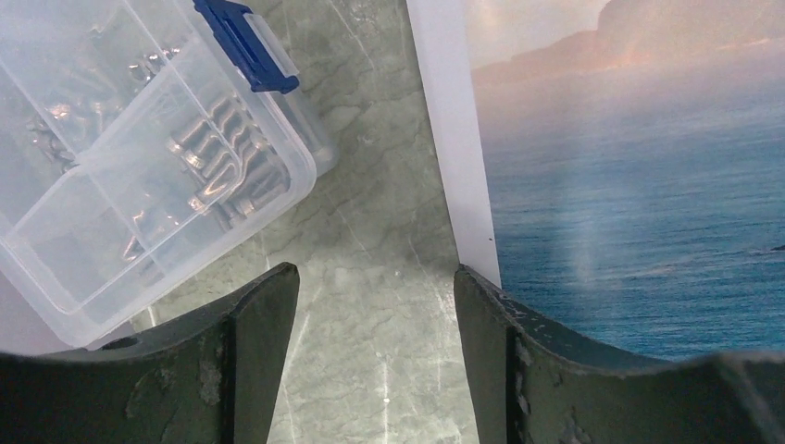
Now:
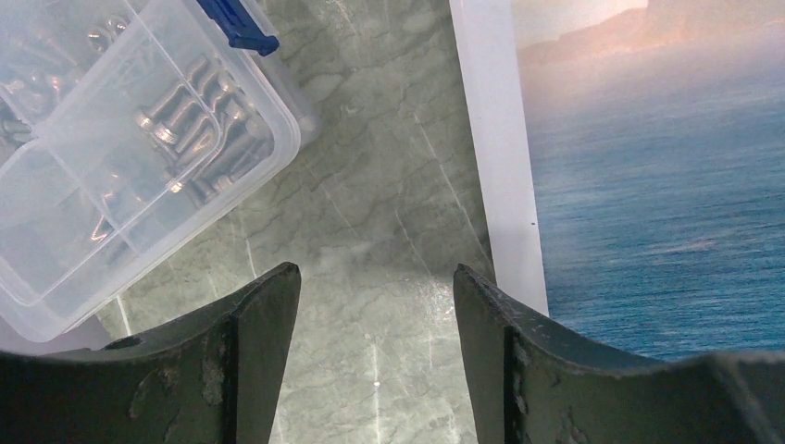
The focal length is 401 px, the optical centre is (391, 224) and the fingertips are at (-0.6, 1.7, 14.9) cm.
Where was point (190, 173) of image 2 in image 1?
[215, 200]
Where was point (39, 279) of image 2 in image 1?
[79, 289]
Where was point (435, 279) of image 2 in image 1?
[445, 305]
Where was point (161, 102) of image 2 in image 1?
[188, 132]
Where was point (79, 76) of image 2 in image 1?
[119, 103]
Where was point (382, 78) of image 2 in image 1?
[398, 111]
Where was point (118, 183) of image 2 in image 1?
[150, 201]
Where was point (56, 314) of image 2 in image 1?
[93, 321]
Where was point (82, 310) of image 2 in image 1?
[118, 317]
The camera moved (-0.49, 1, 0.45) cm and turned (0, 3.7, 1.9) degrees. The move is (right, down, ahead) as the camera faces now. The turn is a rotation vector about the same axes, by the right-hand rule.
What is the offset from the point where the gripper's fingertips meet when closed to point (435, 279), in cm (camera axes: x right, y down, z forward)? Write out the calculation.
In image 1: (445, 305)
Lens distortion: small
With the camera's turn undone = (445, 305) rotated by (0, -3.7, -1.9) degrees = (421, 303)
Shift in y = 303 - 279 = 24 px
Pixels from centre = 303 - 224 = 79 px
Depth = (focal length × move down - pixels from centre × move ahead) / shift = (401 × 1 - 79 × 0.45) / 24 = (401 - 35.55) / 24 = 365.45 / 24 = 15.2 cm
Right of the camera = (x - centre x) × depth / focal length = (435 - 391) × 15.2 / 401 = 1.7 cm
Down from the camera = (y - centre y) × depth / focal length = (279 - 224) × 15.2 / 401 = 2.1 cm
Offset = (right, down, depth) - fingertips = (1.7, 2.1, 15.2) - (-0.6, 1.7, 14.9) = (2.3, 0.4, 0.3) cm
Is that point where the fingertips would close? maybe
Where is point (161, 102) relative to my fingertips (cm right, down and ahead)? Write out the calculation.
In image 1: (188, 132)
Lens distortion: small
With the camera's turn undone = (188, 132) rotated by (0, -3.7, -1.9) degrees = (151, 136)
Shift in y = 136 - 102 = 34 px
Pixels from centre = 136 - 224 = -88 px
Depth = (focal length × move down - pixels from centre × move ahead) / shift = (401 × 1 - (-88) × 0.45) / 34 = (401 - (-39.6)) / 34 = 440.6 / 34 = 13.0 cm
Right of the camera = (x - centre x) × depth / focal length = (161 - 391) × 13.0 / 401 = -7.5 cm
Down from the camera = (y - centre y) × depth / focal length = (102 - 224) × 13.0 / 401 = -4.0 cm
Offset = (right, down, depth) - fingertips = (-7.5, -4.0, 13.0) - (-0.6, 1.7, 14.9) = (-6.9, -5.7, -1.9) cm
Is that point where the fingertips would close? no
